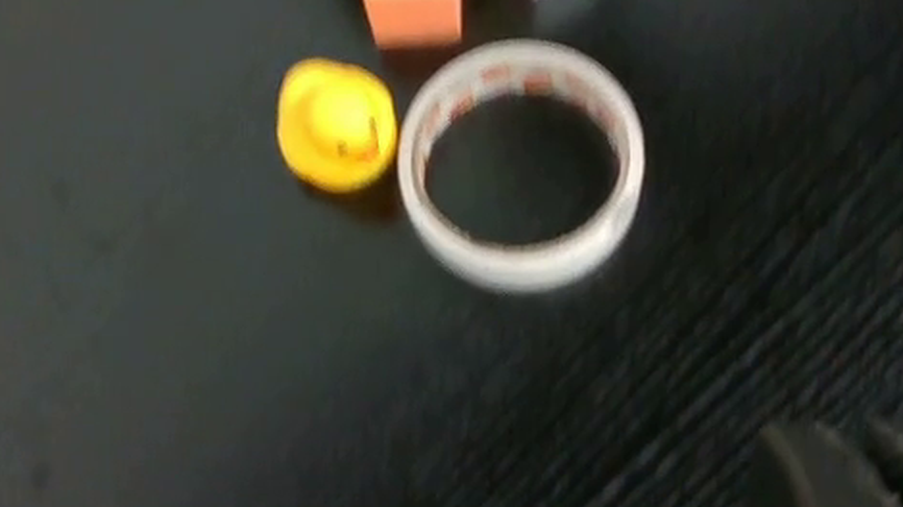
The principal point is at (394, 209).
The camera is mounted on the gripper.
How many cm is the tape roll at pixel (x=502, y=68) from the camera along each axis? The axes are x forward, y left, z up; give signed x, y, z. (47.8, -4.4, 5.8)
